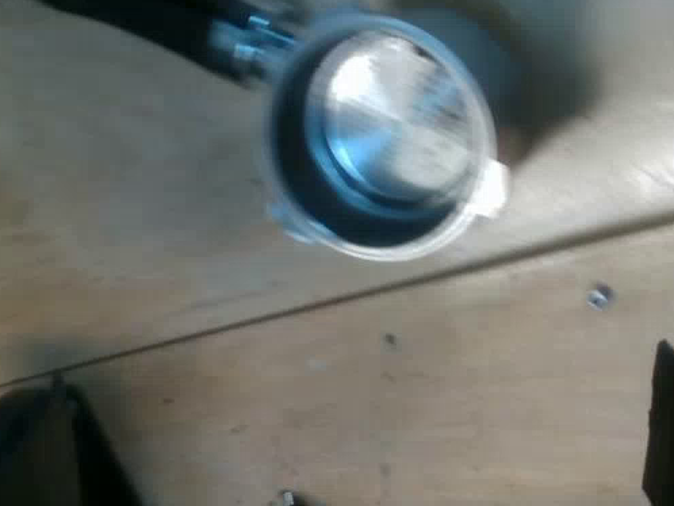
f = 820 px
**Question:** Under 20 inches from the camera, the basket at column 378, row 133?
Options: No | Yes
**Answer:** Yes

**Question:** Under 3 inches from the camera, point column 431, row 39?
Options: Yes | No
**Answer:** No

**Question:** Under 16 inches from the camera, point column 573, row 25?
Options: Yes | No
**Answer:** Yes

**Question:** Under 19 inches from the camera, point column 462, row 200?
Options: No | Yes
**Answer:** Yes

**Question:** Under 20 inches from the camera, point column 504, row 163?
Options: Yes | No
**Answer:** Yes

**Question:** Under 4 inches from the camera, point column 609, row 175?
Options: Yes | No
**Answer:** No

